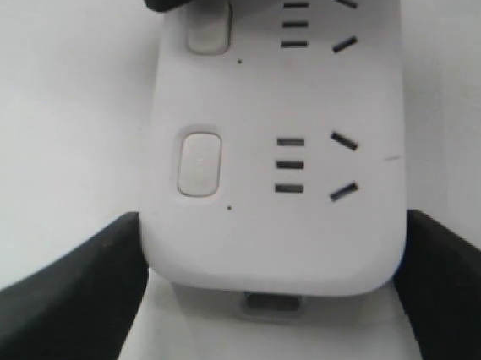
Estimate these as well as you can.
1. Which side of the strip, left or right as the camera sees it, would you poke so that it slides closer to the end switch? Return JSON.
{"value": "right"}
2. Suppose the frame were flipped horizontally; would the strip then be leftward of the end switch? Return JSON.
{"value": "yes"}
